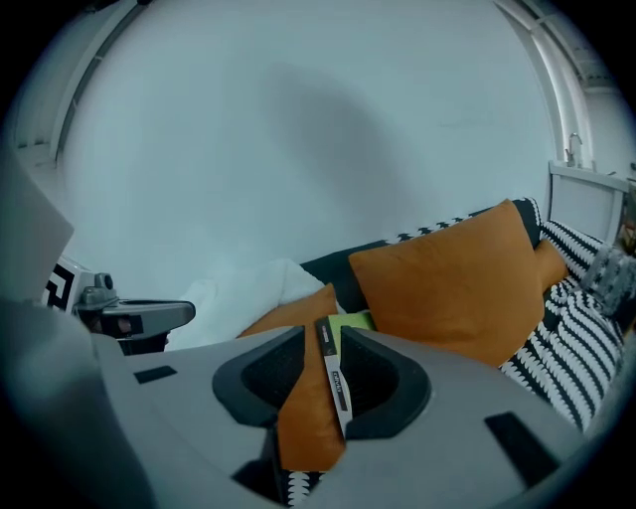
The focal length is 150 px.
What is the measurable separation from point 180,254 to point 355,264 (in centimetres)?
60.4

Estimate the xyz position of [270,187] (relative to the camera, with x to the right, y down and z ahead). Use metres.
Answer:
(-0.123, -0.171, 0.363)

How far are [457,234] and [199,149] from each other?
69.6cm

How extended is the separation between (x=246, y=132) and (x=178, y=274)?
0.579 metres

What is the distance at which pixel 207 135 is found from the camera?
0.983 feet

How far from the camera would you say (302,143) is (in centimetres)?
32.0

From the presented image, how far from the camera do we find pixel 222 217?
39.2 cm

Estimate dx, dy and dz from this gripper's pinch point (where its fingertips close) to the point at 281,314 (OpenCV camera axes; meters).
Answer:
(-0.069, 0.075, 0.189)

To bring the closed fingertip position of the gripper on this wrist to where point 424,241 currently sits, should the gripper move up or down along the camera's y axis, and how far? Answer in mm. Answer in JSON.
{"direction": "up", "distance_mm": 79}

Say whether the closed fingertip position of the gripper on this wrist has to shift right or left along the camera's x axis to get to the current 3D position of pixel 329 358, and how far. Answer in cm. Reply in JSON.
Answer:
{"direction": "right", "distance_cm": 2.6}

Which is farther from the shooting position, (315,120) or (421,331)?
(315,120)

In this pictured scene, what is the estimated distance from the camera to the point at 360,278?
310 mm

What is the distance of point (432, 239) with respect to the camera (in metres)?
0.272

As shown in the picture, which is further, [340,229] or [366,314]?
[340,229]

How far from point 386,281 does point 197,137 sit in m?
0.621

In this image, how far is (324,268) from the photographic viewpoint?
39.1 cm

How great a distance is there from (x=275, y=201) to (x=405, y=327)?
0.417 m

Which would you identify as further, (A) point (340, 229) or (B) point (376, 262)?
(A) point (340, 229)

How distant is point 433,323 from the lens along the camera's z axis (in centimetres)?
22.5

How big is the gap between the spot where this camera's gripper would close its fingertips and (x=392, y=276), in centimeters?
22.1

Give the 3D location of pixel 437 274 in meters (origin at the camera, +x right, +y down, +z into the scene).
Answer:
(0.226, 0.041, 0.239)

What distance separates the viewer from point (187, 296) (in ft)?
1.250

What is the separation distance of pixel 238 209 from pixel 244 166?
118 millimetres

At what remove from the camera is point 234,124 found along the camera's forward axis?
294mm

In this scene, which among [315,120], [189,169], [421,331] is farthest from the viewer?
[189,169]

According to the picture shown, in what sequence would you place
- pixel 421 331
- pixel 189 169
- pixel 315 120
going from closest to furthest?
pixel 421 331, pixel 315 120, pixel 189 169

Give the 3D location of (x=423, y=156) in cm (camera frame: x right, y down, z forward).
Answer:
(28.4, -26.0, 31.2)
